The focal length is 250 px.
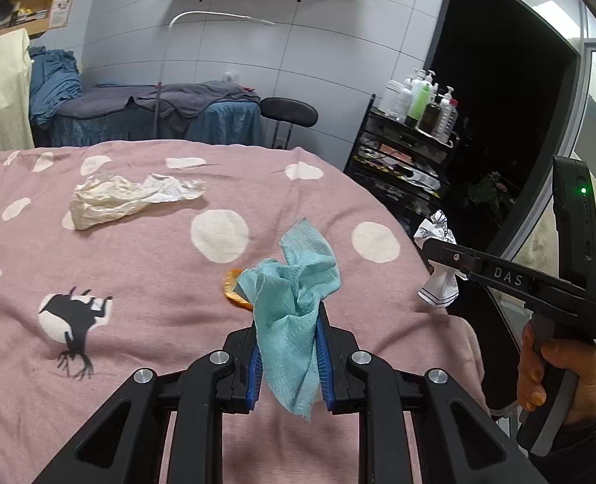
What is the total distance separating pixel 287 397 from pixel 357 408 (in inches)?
1.55

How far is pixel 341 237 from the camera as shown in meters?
0.31

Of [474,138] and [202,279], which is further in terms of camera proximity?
[474,138]

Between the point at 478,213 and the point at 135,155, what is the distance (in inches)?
95.73

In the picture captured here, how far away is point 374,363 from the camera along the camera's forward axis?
7.4cm

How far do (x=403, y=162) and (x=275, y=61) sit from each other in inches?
39.63

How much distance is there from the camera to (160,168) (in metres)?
0.35

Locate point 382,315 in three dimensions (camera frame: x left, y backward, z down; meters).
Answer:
(-0.076, -0.212, 0.065)

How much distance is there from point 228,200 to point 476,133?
3.12 meters

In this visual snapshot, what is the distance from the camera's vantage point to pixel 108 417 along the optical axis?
4.2 centimetres

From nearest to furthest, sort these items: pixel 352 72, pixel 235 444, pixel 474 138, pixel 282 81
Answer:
1. pixel 235 444
2. pixel 352 72
3. pixel 282 81
4. pixel 474 138

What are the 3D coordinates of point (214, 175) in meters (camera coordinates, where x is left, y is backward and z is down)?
(0.120, -0.341, -0.096)

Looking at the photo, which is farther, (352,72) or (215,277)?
(352,72)

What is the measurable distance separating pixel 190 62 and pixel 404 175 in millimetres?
1533

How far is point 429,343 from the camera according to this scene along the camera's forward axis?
0.639 feet

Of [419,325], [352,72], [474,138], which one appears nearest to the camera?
[419,325]

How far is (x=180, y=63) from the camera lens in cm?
127.5

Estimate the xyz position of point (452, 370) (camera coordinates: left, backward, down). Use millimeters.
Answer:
(-138, -173, 113)

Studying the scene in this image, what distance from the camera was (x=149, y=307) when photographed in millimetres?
178

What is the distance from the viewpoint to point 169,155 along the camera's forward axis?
38.9 centimetres

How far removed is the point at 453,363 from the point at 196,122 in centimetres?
99.1

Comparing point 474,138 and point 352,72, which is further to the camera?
point 474,138

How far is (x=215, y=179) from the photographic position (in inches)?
13.36
